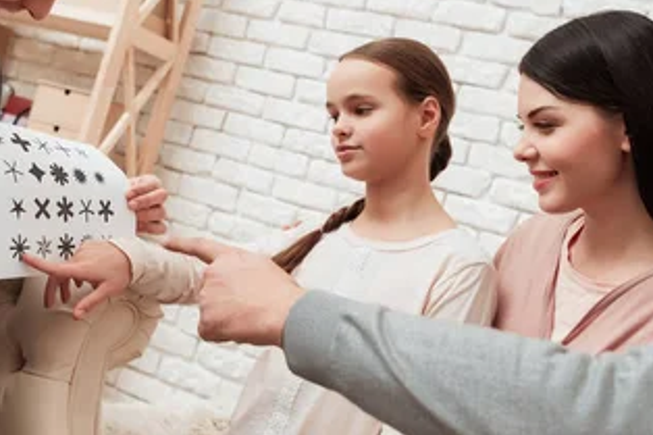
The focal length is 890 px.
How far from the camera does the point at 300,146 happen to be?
2691 millimetres

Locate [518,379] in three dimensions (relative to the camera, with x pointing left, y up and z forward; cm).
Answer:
(-17, -14, 78)

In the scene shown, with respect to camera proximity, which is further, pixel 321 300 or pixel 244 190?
pixel 244 190

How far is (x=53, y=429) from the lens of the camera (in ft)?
4.71

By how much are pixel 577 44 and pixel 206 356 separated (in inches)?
69.3

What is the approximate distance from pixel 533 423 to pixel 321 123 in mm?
1968

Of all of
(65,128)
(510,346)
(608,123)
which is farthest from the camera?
(65,128)

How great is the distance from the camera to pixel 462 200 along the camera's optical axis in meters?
2.46

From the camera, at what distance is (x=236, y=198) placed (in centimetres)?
277

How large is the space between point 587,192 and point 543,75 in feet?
0.60

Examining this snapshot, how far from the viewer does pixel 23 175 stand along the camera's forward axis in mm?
1271

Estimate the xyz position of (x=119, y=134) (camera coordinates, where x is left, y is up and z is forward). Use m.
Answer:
(0.61, 0.25, 2.63)

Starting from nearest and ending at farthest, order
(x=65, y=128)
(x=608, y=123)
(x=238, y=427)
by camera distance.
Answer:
(x=608, y=123)
(x=238, y=427)
(x=65, y=128)

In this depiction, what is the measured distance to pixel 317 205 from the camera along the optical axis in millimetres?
2659

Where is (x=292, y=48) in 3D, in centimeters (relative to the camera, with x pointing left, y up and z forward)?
(10, 52, 271)

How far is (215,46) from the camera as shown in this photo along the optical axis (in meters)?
2.82

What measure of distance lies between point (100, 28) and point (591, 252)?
5.74 feet

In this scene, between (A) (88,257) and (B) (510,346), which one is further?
(A) (88,257)

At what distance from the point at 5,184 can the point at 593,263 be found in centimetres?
85

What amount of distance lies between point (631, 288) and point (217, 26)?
75.1 inches

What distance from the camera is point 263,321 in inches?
35.4

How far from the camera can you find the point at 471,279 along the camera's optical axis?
4.51 ft
